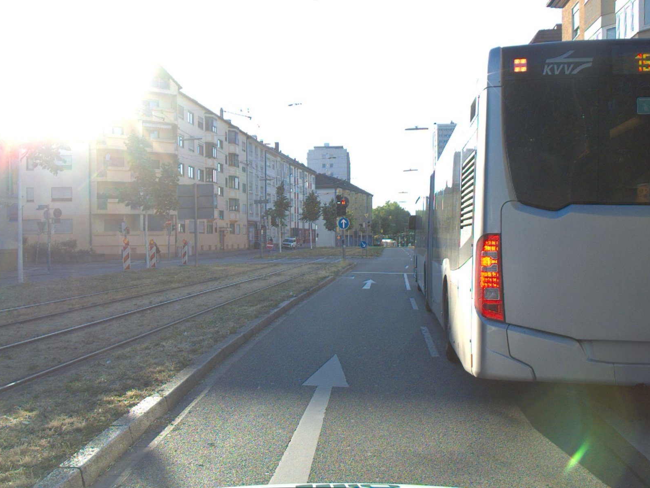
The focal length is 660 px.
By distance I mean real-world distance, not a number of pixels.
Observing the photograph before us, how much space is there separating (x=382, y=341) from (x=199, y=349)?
2985 mm

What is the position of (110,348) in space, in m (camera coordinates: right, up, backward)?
(-2.94, -1.36, -8.95)

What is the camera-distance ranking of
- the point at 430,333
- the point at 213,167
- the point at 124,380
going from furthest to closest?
the point at 213,167 → the point at 430,333 → the point at 124,380

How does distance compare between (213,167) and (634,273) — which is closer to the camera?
(634,273)

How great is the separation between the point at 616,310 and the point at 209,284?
19021mm

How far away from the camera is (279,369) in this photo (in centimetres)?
776

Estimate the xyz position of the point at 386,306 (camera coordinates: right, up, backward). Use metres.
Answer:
(1.43, -1.39, -15.39)

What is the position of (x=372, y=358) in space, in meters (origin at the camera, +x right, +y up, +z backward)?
(0.62, -1.42, -8.60)

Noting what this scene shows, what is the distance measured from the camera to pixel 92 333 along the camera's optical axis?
34.7 ft

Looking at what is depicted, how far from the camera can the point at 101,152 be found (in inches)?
2362

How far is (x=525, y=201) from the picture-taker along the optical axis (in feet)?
17.8

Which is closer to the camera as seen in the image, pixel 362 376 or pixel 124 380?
pixel 124 380

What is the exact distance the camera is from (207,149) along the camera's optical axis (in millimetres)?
74865

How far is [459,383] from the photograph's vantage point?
7142 mm

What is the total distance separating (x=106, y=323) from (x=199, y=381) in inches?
224

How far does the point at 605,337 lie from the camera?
518 centimetres

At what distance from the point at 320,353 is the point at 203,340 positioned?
5.49 feet

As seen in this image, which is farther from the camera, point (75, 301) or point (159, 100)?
point (159, 100)

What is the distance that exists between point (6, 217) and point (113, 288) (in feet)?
63.0

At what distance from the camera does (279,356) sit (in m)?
8.75

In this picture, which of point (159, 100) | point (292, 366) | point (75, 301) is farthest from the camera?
point (159, 100)

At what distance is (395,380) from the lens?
7278 millimetres

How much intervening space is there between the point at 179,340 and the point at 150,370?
2338mm
